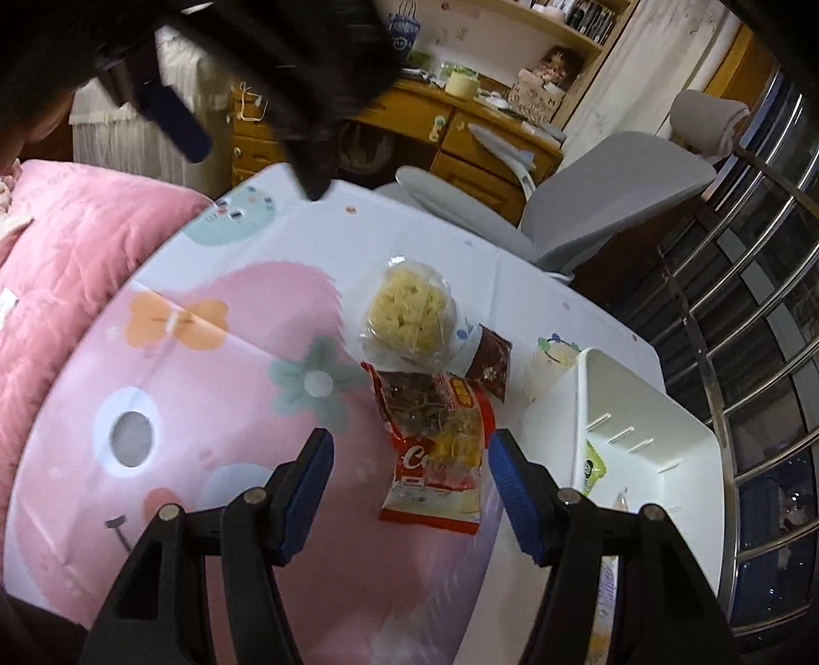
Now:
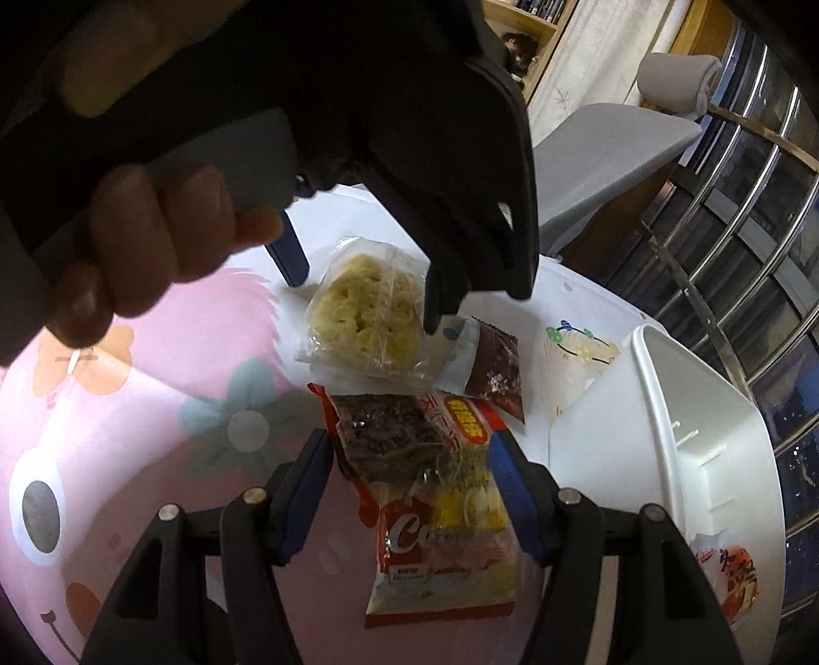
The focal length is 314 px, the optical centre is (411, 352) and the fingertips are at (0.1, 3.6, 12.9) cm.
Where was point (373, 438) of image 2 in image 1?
[402, 398]
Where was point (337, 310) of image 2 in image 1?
[386, 311]
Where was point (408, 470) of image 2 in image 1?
[421, 420]
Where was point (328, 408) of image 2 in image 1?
[375, 378]
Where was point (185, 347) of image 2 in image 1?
[271, 321]
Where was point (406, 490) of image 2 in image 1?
[419, 432]
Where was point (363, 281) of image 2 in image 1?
[405, 291]
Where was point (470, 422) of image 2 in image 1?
[464, 395]
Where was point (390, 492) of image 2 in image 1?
[408, 431]
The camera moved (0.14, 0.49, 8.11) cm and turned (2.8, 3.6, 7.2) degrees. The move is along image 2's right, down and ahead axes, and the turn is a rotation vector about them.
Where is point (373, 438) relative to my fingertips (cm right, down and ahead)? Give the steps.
Same point in image 1: (402, 398)
Lens distortion: too large to triangulate
Depth ~ 11.8 cm
Right of the camera = (x - centre x) * depth / focal length = (373 - 411) * 11.8 / 314 = -1.4 cm
Down from the camera = (y - centre y) * depth / focal length = (438 - 352) * 11.8 / 314 = 3.2 cm
From the fingertips = (right, down, depth) - fingertips = (-1.4, 3.2, 11.8) - (0.1, 3.6, 12.9) = (-1.5, -0.4, -1.1) cm
Between the fingers? yes
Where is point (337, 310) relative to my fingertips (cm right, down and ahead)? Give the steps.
Same point in image 1: (386, 311)
Lens distortion: too large to triangulate
Depth ~ 15.4 cm
Right of the camera = (x - centre x) * depth / focal length = (337 - 411) * 15.4 / 314 = -3.6 cm
Down from the camera = (y - centre y) * depth / focal length = (310 - 352) * 15.4 / 314 = -2.1 cm
From the fingertips = (right, down, depth) - fingertips = (-3.6, -2.1, 15.4) - (0.1, 3.6, 12.9) = (-3.7, -5.7, 2.5) cm
Between the fingers? no
